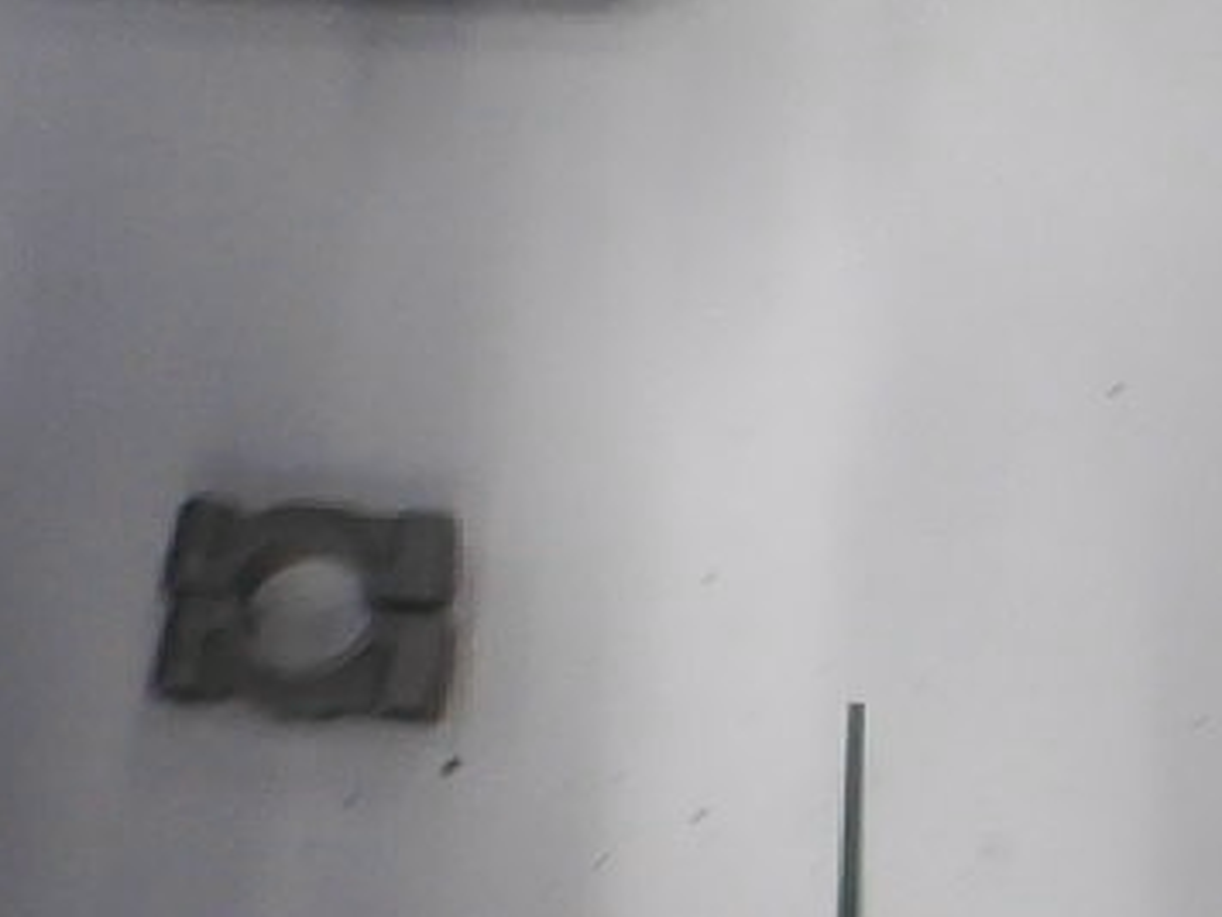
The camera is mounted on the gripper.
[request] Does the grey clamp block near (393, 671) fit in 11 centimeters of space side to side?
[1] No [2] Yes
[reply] [2] Yes
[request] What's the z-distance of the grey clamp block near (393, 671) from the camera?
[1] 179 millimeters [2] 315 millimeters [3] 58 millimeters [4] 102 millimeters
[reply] [2] 315 millimeters
